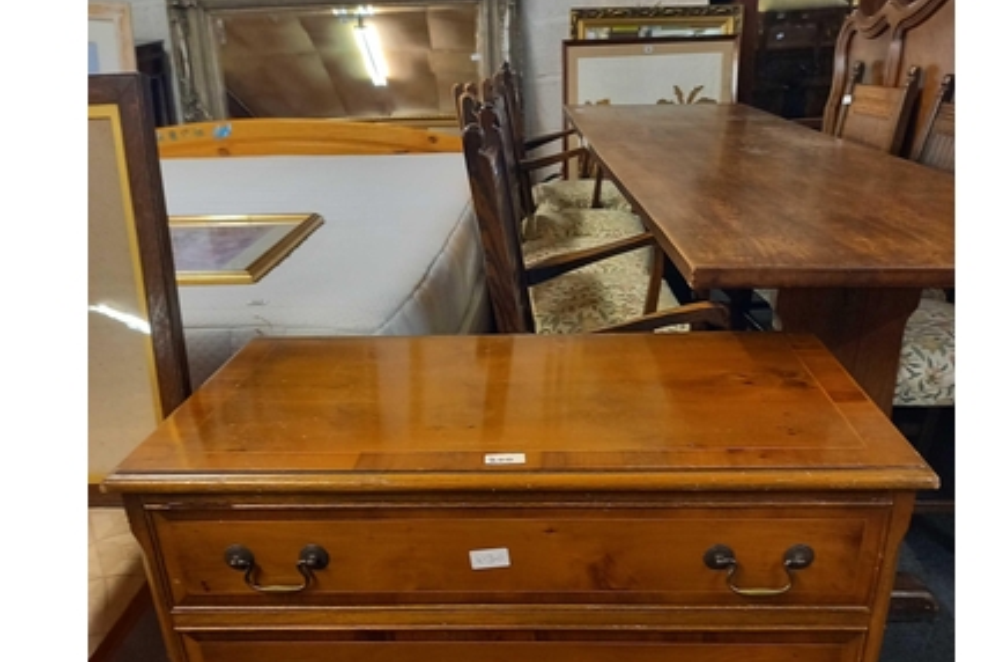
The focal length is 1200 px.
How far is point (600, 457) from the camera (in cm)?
111.9
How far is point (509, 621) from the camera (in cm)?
118.6
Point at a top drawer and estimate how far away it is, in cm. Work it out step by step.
Pixel: (526, 554)
Edges: (165, 561), (879, 554)
Size in pixels = sqrt((879 - 165)^2 + (561 - 554)^2) = 714 px
Real size: about 68.6 cm
Depth = focal length * real size / size in pixels = 1200 * 68.6 / 714 = 115.3 cm
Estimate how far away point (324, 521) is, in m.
1.138
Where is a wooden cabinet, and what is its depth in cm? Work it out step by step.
Pixel: (526, 605)
Edges: (158, 598), (886, 612)
Size in pixels = sqrt((886 - 158)^2 + (612 - 598)^2) = 728 px
Real size: about 73.8 cm
Depth = focal length * real size / size in pixels = 1200 * 73.8 / 728 = 121.6 cm
